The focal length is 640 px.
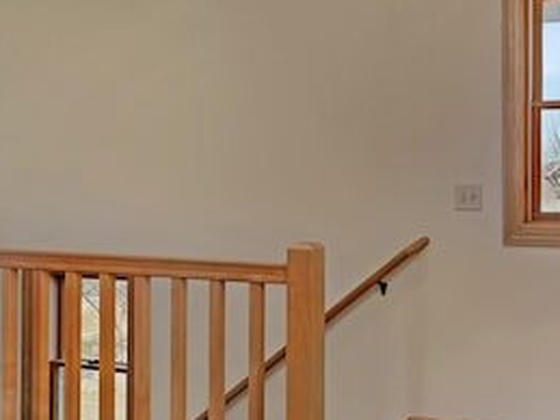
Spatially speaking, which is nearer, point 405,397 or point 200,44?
point 405,397

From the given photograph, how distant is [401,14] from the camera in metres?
2.81

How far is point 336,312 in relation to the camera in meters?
2.96

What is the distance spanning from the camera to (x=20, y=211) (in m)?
3.94

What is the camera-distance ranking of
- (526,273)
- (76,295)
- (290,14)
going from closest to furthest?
(76,295), (526,273), (290,14)

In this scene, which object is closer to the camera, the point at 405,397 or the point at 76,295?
the point at 76,295

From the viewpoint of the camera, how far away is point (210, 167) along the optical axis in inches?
132

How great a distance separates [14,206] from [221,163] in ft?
4.39

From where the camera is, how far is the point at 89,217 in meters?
3.72

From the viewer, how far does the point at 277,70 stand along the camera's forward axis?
3140 millimetres

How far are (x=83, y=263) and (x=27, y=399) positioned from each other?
2300 mm

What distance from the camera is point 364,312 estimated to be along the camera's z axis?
2949 millimetres

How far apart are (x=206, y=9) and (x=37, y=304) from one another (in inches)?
71.0

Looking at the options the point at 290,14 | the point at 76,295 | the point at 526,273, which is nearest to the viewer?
the point at 76,295

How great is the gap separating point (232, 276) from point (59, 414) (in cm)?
278

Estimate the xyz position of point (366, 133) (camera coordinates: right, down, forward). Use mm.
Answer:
(409, -355, 2922)

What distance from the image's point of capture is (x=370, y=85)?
2.90 metres

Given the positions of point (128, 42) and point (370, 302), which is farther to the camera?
point (128, 42)

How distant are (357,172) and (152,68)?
1.27m

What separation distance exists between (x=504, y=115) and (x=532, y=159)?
0.23m

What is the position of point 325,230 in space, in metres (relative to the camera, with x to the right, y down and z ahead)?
(0.23, 0.09, 3.05)

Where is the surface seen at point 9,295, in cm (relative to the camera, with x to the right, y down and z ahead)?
(-75, 24, 207)

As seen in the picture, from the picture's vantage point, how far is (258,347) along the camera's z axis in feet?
5.67
